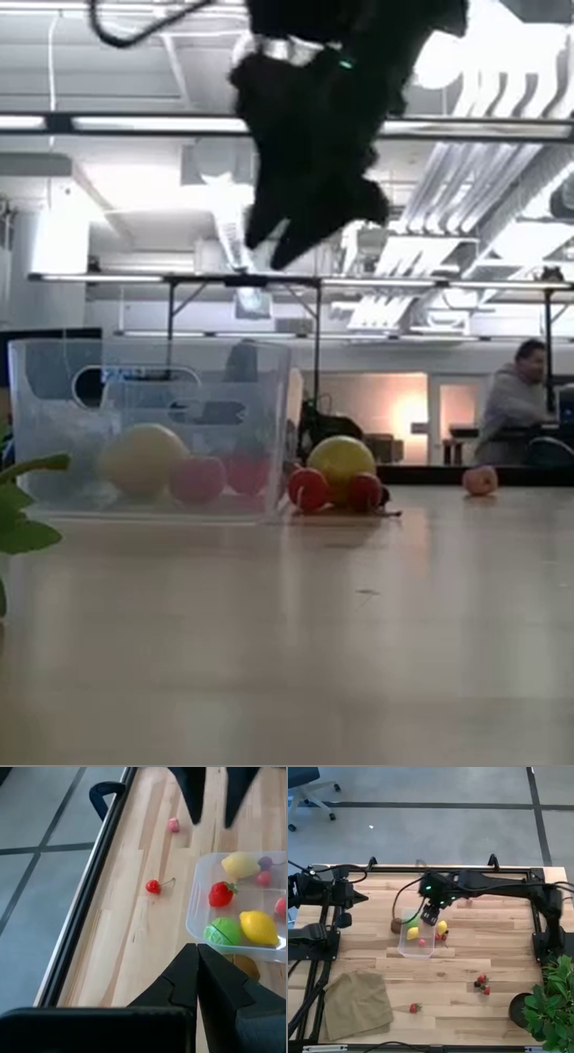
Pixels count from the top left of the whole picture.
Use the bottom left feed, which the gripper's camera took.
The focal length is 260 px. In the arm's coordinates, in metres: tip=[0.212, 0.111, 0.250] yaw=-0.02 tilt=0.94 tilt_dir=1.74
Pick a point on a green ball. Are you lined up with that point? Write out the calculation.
Green ball: at (222, 930)
Where the gripper would land if it went straight down: (240, 1034)
Error right in the image ≈ -0.006 m
Error up in the image ≈ 0.131 m
Image right, in the arm's axes = (cos(yaw), sin(yaw)) = (cos(-0.02), sin(-0.02)) = (1.000, -0.020)
Image up, in the arm's axes = (-sin(yaw), cos(yaw)) = (0.020, 1.000)
Move = error right × image right + error up × image up = -0.006 × (1.000, -0.020) + 0.131 × (0.020, 1.000) = (-0.003, 0.131) m
New position = tip + move = (0.212, 0.111) + (-0.003, 0.131) = (0.209, 0.242) m
Distance to move = √((-0.003)² + 0.131²) = 0.131 m
Lined up (within 0.02 m)? 0.131 ≥ 0.02, so no
